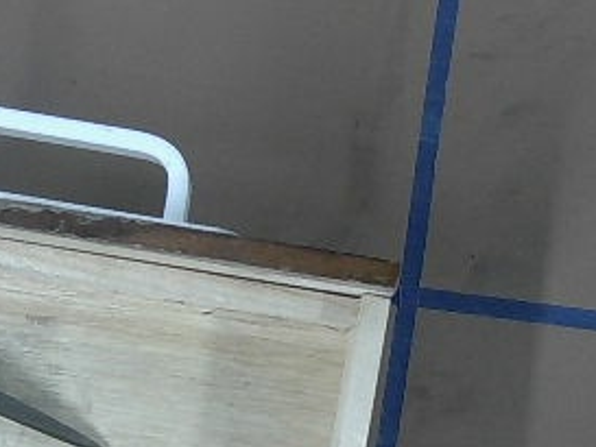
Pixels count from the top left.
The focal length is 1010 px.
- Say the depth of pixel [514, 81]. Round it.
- 50 centimetres
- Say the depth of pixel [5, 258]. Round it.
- 36 centimetres
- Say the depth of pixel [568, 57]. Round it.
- 50 centimetres
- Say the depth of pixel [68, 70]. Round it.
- 50 centimetres
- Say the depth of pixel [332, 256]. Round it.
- 33 centimetres
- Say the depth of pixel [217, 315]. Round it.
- 38 centimetres
